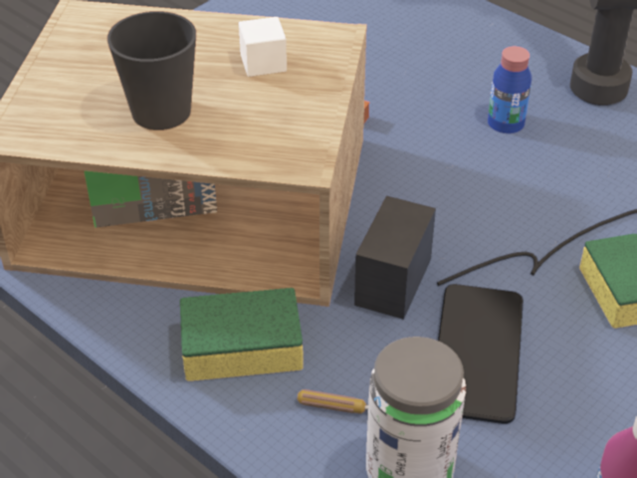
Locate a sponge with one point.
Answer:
(613, 277)

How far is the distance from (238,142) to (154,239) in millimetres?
175

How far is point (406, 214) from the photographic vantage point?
1092 millimetres

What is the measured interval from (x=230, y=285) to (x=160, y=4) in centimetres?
227.5

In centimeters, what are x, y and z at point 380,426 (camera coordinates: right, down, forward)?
(4.9, 14.8, 88.5)

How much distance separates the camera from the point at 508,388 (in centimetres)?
101.8

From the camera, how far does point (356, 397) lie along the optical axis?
3.352 ft

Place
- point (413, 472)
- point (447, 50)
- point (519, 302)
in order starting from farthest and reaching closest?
1. point (447, 50)
2. point (519, 302)
3. point (413, 472)

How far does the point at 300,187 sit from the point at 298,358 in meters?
0.16

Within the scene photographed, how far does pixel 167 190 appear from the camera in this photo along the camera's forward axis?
3.786 feet

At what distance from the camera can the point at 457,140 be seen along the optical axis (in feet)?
4.22

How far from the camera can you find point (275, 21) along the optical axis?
111.5 centimetres

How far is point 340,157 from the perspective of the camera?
1.06 metres

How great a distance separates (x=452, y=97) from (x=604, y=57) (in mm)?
182

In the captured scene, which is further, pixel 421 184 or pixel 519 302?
pixel 421 184

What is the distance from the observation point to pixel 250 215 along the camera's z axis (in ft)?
3.88

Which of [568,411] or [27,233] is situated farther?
[27,233]

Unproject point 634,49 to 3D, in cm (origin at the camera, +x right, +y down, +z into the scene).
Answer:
(86.3, -51.8, 306.7)
